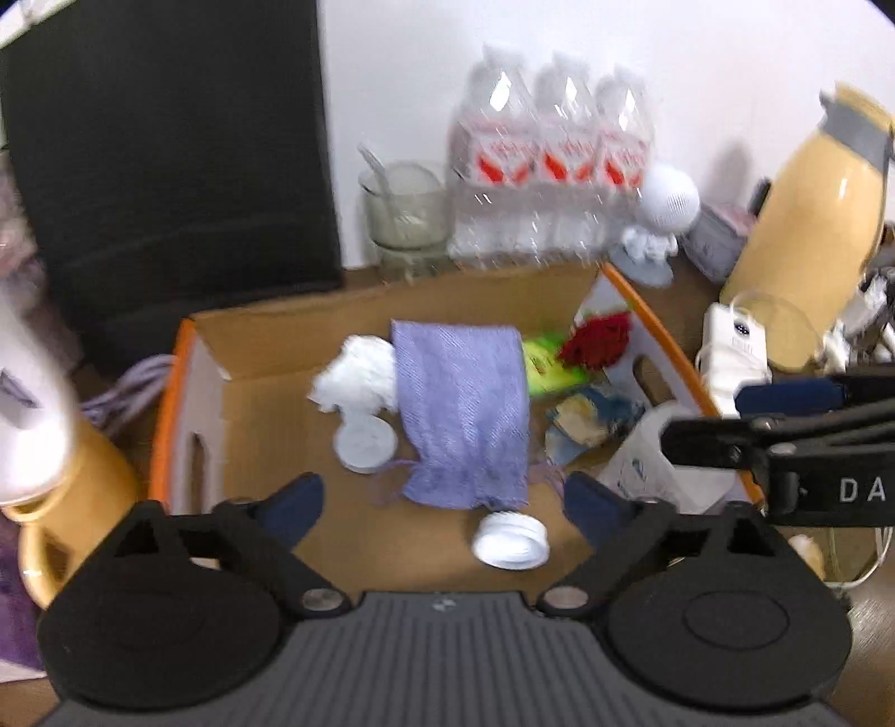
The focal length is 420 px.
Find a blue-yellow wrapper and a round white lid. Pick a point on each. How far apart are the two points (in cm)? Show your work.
Blue-yellow wrapper: pixel (593, 420), depth ≈ 27.9 cm
Round white lid: pixel (364, 445), depth ≈ 26.9 cm
Difference across the image ≈ 15.7 cm
Depth difference = 27.9 − 26.9 = 1.0 cm
Distance = √(difference across the image² + depth difference²) = √(15.7² + 1.0²) = 15.7 cm
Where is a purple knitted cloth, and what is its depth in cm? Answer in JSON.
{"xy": [465, 414], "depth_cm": 27.0}
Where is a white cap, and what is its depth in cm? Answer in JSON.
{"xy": [510, 540], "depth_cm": 21.4}
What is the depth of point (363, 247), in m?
0.398
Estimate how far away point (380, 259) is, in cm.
36.3
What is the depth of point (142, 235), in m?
0.227
